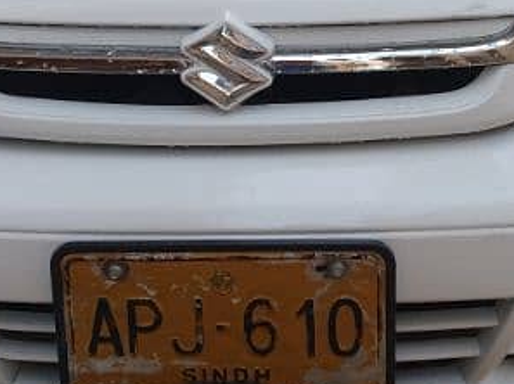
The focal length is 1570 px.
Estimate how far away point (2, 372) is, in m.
1.939
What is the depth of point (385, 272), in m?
1.827
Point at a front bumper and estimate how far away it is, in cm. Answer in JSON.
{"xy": [440, 208], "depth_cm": 183.8}
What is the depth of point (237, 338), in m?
1.866
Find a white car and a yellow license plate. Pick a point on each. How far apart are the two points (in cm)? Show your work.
White car: at (258, 25), depth ~ 189.0 cm
Yellow license plate: at (227, 324), depth ~ 185.5 cm
Offset across the image ~ 35.6 cm
Depth offset = 189.0 - 185.5 = 3.5 cm
Straight-line distance = sqrt(offset across the image**2 + depth offset**2) = sqrt(35.6**2 + 3.5**2) = 35.8 cm
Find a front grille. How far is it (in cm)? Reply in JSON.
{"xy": [416, 331], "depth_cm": 189.1}
